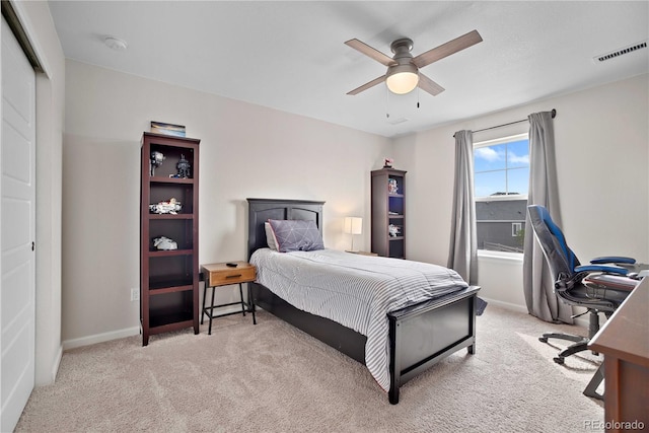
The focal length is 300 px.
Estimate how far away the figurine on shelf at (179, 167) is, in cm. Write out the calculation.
Edge pixels: (181, 154), (181, 178)
True size ~ 25.0 cm
Size in pixels = 178 - 154 = 24 px
Depth = focal length * true size / size in pixels = 300 * 25.0 / 24 = 312.5 cm
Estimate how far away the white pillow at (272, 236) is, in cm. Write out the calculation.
Edge pixels: (265, 221), (275, 250)
True size ~ 38.0 cm
Size in pixels = sqrt((275 - 265)**2 + (250 - 221)**2) = 31 px
Depth = focal length * true size / size in pixels = 300 * 38.0 / 31 = 367.7 cm
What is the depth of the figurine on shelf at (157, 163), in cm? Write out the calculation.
Edge pixels: (155, 150), (153, 176)
True size ~ 25.2 cm
Size in pixels = sqrt((155 - 153)**2 + (176 - 150)**2) = 26 px
Depth = focal length * true size / size in pixels = 300 * 25.2 / 26 = 290.8 cm
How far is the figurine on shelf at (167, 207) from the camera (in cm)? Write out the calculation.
Edge pixels: (148, 205), (182, 206)
True size ~ 32.7 cm
Size in pixels = sqrt((182 - 148)**2 + (206 - 205)**2) = 34 px
Depth = focal length * true size / size in pixels = 300 * 32.7 / 34 = 288.5 cm
